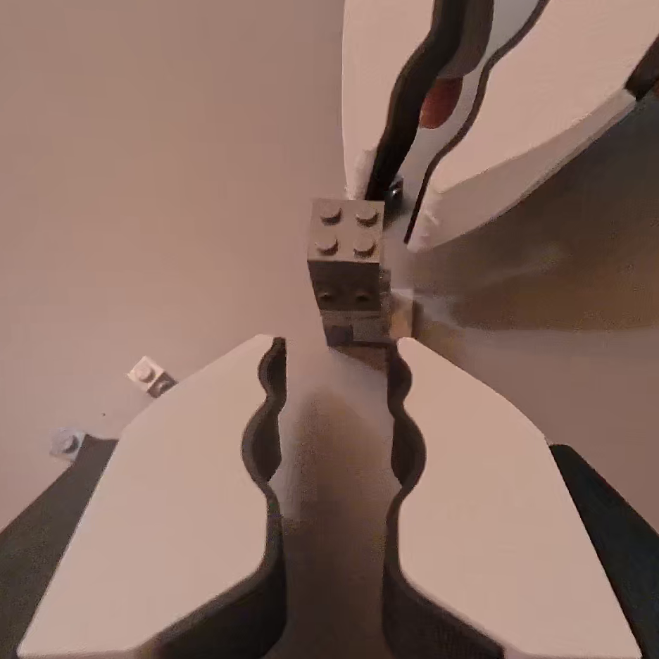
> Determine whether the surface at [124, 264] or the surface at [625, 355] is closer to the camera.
surface at [625, 355]
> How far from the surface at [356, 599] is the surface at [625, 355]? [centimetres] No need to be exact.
10
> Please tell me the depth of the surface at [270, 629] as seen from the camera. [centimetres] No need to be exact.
7
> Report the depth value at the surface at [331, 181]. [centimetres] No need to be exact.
19
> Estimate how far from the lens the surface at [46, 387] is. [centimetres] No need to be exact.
17
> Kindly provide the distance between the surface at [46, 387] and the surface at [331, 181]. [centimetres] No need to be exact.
11
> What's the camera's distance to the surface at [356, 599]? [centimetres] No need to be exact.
13
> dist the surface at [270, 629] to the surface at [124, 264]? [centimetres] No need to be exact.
14
